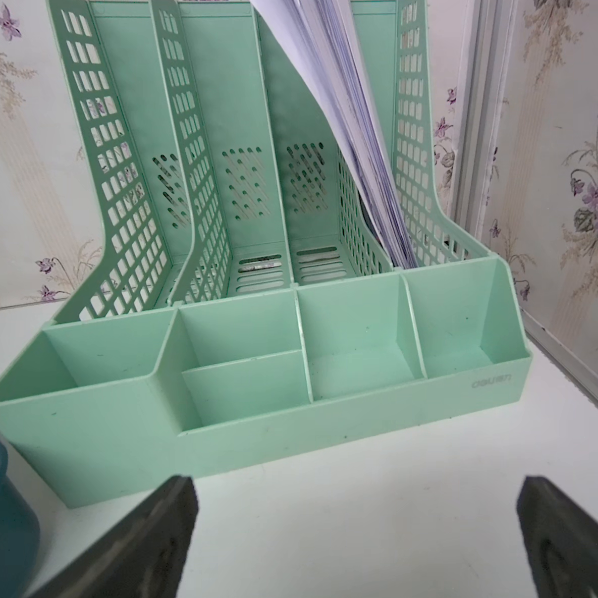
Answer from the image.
How much space is there between your fingertips and the green organiser located at (x=244, y=341)? Use a full sentence.
The Euclidean distance from the gripper fingertips to the green organiser located at (x=244, y=341) is 0.180 m.

